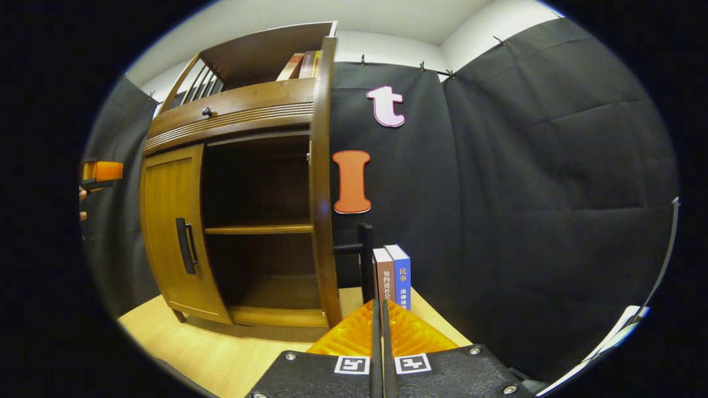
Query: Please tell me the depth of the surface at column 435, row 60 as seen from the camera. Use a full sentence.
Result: The surface at column 435, row 60 lies at roughly 1.365 metres from the camera.
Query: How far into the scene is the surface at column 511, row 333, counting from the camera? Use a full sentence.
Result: From the viewpoint of this photo, the surface at column 511, row 333 is 0.483 metres away.
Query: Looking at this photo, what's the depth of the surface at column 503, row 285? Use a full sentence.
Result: Along the camera's viewing axis, the surface at column 503, row 285 is 0.623 metres out.
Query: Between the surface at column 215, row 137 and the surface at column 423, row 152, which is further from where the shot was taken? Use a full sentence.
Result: Of the surface at column 423, row 152 and the surface at column 215, row 137, the camera is farther from the surface at column 423, row 152.
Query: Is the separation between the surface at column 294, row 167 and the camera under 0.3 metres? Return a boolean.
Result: False
